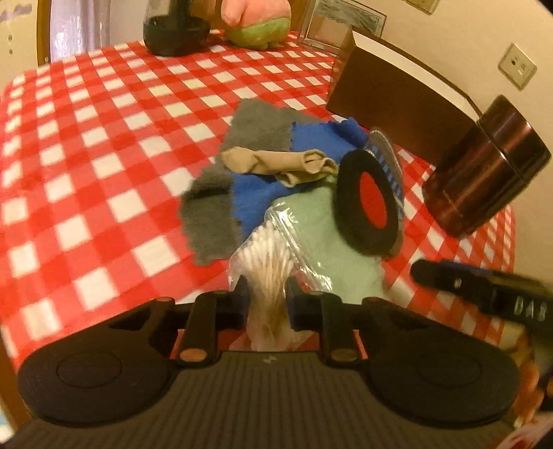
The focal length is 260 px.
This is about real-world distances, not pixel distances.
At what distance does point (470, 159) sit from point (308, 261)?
0.25 m

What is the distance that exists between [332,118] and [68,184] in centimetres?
36.0

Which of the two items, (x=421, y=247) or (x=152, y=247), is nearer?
(x=152, y=247)

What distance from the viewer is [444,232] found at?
300 mm

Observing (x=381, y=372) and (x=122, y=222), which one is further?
(x=122, y=222)

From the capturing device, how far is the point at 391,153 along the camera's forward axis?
276 millimetres

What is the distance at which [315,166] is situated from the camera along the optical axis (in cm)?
19.0

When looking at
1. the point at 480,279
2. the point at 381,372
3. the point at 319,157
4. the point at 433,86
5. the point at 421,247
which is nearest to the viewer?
the point at 381,372

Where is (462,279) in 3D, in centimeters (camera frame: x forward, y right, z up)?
(12.1, 11.6, -3.7)

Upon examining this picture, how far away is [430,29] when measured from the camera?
0.43m

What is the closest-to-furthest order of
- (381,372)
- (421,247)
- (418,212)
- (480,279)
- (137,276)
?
(381,372) < (480,279) < (137,276) < (421,247) < (418,212)

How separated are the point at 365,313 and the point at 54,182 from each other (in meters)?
0.27

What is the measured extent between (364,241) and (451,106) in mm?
293

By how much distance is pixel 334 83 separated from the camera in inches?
14.08

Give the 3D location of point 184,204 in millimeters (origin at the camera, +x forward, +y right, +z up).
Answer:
(206, -72, 12)

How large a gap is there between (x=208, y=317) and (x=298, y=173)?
5.73 inches

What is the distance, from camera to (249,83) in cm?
36.3

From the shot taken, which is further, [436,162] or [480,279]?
[436,162]

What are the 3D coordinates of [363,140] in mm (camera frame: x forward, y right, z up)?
(300, 117, 100)

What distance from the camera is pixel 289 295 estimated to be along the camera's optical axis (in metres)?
0.12

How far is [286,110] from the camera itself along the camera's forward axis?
337mm

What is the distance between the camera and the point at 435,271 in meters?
0.14

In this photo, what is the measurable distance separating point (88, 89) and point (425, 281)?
44.5 centimetres
